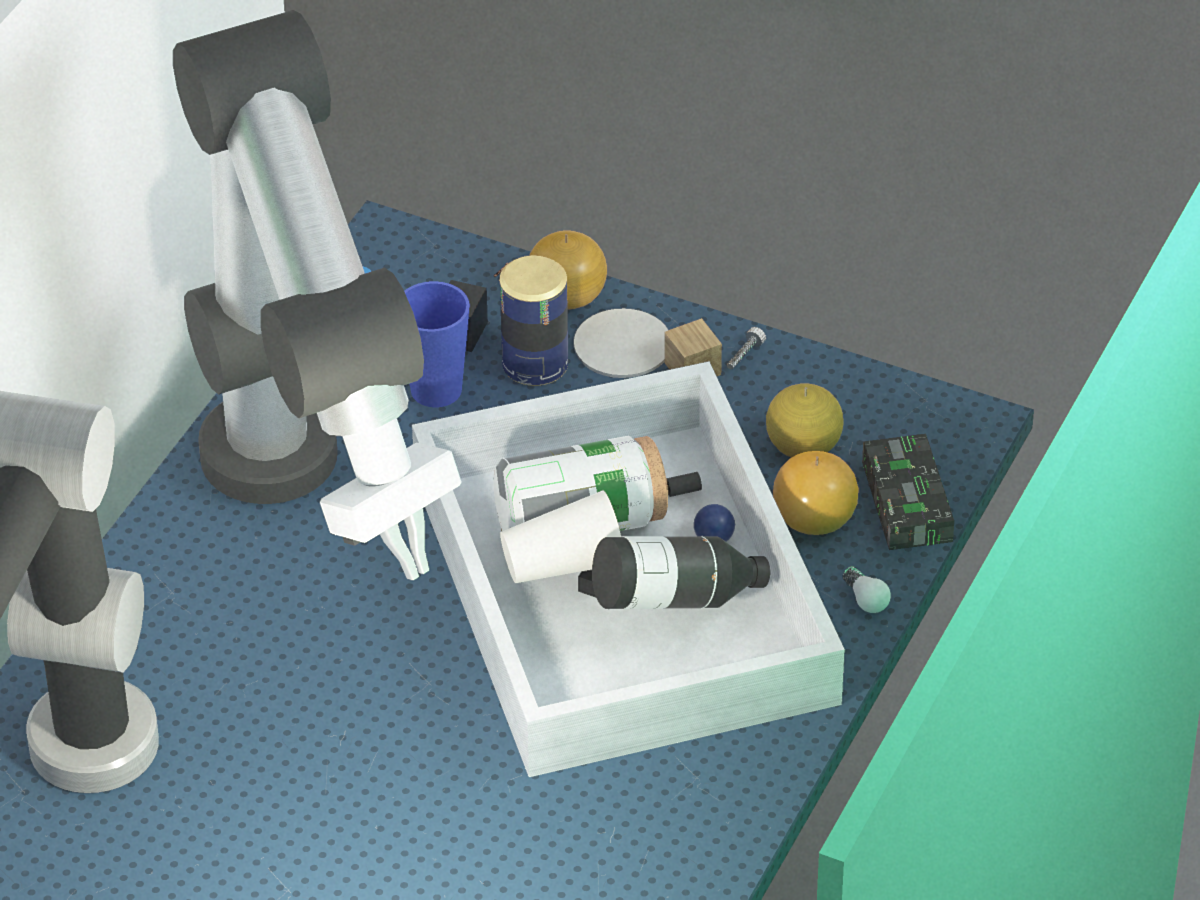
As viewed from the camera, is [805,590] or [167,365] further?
[167,365]

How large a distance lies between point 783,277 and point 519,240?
36.1cm

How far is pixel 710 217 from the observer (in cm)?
562.0

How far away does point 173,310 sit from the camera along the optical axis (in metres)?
4.20

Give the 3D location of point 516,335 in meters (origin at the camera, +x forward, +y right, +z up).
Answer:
(4.091, -0.082, 0.113)

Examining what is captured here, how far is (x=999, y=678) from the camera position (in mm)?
3356

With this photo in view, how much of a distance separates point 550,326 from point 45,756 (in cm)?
68.9

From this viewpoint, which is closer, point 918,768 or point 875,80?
point 918,768

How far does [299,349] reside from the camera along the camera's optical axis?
351.6 cm

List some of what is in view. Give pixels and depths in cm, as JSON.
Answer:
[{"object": "bolt", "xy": [752, 340], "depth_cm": 416.5}, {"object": "cup", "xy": [559, 539], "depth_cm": 385.2}]

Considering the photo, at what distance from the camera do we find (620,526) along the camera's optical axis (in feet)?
12.93

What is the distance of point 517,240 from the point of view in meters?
5.59

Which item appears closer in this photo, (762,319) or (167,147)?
(167,147)

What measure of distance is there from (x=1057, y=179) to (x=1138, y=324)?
2.23 metres

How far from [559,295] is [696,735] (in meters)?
0.51

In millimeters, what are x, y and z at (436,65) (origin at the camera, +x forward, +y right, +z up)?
(5855, -230, 542)

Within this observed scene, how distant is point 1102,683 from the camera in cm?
376.9

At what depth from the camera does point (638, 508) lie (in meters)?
3.93
